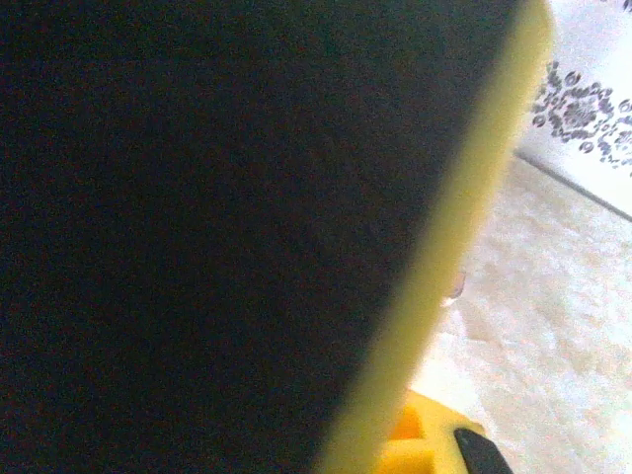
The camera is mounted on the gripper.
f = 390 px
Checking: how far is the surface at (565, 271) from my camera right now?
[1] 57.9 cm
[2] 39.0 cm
2

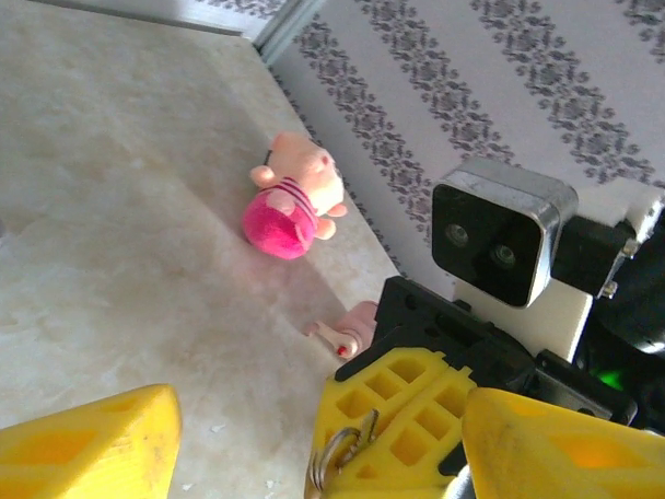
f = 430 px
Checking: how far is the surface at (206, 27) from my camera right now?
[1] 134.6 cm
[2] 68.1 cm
2

